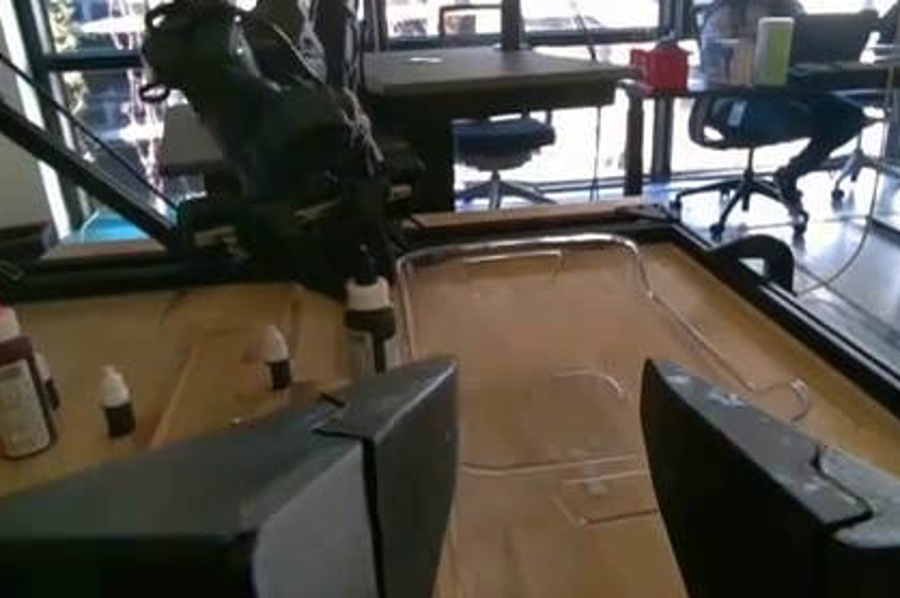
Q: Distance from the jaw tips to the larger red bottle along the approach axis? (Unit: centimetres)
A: Around 28.3cm forward.
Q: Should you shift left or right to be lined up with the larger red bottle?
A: It's left for the larger red bottle.
